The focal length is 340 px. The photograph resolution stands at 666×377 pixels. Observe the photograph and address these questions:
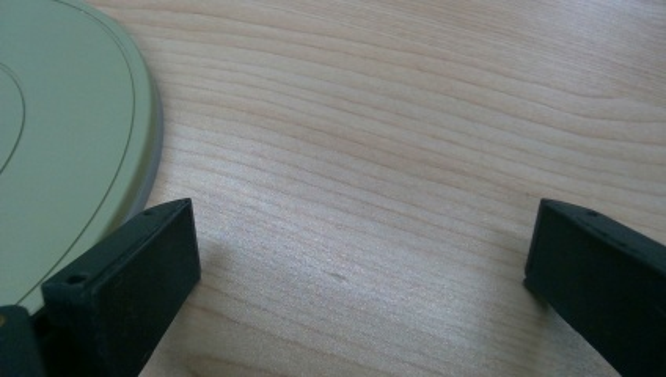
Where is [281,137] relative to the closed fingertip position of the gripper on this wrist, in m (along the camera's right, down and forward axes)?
(-0.026, -0.024, 0.003)

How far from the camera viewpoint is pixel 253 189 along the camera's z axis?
0.107 meters

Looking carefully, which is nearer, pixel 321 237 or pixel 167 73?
pixel 321 237

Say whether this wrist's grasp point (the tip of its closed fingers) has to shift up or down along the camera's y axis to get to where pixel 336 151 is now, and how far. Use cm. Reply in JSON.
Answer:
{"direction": "up", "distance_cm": 1.9}

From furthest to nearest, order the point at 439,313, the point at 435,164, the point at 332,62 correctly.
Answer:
the point at 332,62 → the point at 435,164 → the point at 439,313

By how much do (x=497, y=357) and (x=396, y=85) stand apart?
0.091 metres

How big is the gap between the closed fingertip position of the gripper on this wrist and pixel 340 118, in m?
0.032

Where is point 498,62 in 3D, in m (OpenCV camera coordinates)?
(0.064, -0.048, 0.130)

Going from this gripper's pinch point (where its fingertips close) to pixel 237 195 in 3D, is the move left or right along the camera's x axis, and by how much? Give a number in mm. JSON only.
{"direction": "left", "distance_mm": 38}

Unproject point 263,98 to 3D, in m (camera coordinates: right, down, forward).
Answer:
(-0.025, -0.032, 0.123)

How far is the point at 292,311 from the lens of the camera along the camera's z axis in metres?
0.091

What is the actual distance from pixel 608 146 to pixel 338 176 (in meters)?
0.091

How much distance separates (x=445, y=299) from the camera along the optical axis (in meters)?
0.092

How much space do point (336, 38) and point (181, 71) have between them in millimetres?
62

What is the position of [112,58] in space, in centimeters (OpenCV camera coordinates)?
(-7.7, -4.5, 11.9)

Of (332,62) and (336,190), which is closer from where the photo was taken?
(336,190)

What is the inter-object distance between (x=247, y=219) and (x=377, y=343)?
50 millimetres

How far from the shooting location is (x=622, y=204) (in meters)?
0.103

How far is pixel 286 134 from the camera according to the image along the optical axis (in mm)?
116

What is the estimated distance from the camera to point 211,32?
13.9cm

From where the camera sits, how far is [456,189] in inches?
4.18

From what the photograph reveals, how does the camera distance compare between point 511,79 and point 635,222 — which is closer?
point 635,222

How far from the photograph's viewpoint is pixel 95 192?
97 mm

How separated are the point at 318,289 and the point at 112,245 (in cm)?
5.1

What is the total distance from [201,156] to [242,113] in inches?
0.82

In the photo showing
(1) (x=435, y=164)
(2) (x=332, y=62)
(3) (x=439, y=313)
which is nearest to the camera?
(3) (x=439, y=313)

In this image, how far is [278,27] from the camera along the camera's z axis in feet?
0.458
